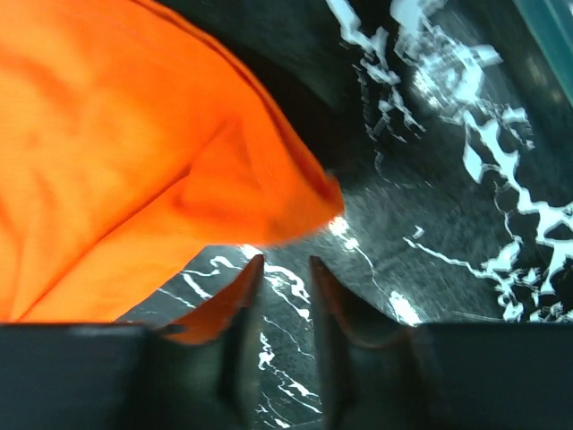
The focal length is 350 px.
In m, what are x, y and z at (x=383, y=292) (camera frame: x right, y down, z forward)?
(0.052, 0.041, 0.194)

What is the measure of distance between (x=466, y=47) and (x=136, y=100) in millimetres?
138

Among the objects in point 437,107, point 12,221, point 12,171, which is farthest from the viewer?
point 12,221

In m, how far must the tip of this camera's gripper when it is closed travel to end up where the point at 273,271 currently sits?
0.055

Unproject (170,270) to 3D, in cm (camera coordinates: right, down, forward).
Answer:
(-7.0, 3.0, 20.5)

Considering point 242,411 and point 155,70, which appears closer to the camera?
point 242,411

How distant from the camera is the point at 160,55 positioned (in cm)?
14.6

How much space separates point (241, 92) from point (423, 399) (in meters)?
0.134

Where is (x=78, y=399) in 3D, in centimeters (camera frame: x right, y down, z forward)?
(-1.9, 1.6, 3.0)

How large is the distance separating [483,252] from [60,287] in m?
0.255

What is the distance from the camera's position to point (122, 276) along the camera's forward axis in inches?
8.35

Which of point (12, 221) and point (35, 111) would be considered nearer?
point (35, 111)

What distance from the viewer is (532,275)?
169 mm

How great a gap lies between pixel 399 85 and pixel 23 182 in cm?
20.8

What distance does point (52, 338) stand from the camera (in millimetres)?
34

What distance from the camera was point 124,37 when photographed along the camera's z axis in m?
0.146

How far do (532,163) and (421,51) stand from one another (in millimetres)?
65

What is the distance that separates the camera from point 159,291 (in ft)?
0.763

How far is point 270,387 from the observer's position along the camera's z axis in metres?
0.264

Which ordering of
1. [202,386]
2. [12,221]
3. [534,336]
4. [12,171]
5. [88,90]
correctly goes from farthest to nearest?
[12,221] > [12,171] > [88,90] > [202,386] > [534,336]

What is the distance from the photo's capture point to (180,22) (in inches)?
5.49

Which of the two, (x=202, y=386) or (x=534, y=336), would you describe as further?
(x=202, y=386)

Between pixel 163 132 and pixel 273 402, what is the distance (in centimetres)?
22.1

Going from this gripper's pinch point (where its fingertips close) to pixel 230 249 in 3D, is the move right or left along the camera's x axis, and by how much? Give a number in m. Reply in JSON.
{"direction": "left", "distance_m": 0.032}

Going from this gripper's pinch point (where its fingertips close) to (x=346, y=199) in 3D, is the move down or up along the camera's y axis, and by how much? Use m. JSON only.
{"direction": "up", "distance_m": 0.029}

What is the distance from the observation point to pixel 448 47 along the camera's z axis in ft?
0.417

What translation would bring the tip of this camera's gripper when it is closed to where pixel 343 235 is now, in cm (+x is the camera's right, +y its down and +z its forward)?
(2.9, -1.1, 3.0)
